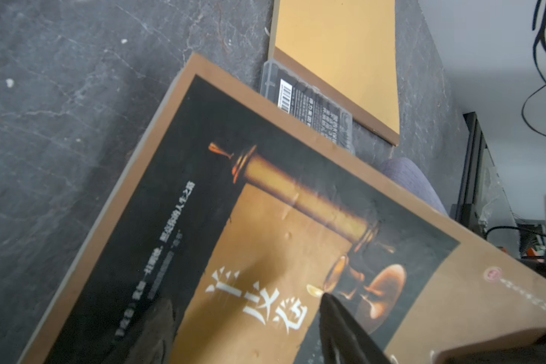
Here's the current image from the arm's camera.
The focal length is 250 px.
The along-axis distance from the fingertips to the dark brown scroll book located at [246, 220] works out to 0.013 metres.
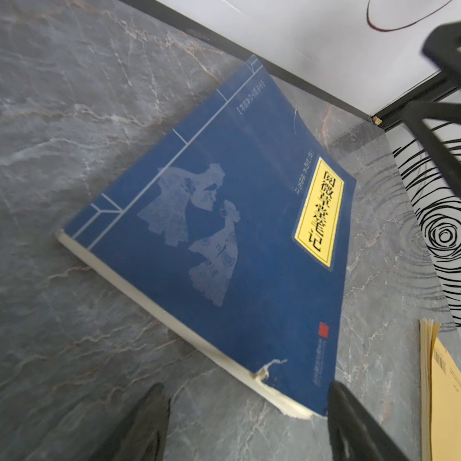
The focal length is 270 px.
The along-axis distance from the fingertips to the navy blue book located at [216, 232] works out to 0.054 metres.
